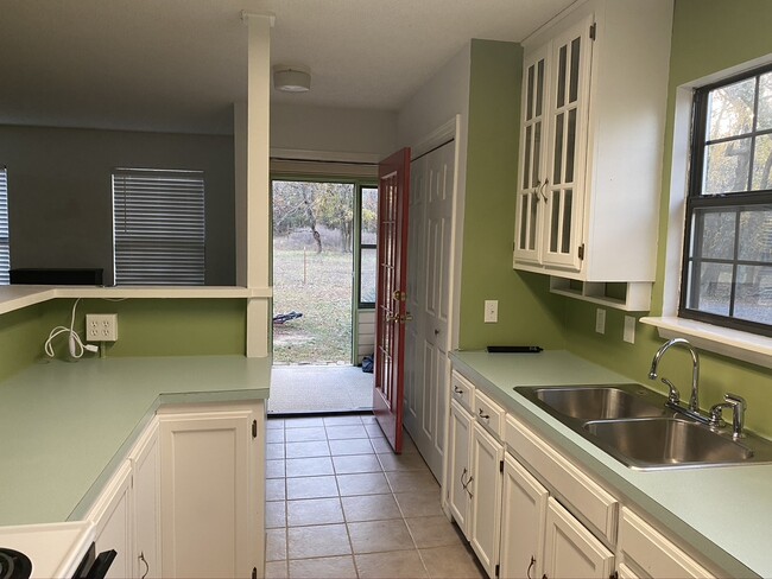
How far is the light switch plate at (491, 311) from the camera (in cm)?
293.2
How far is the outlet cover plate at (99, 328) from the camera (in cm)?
255.9
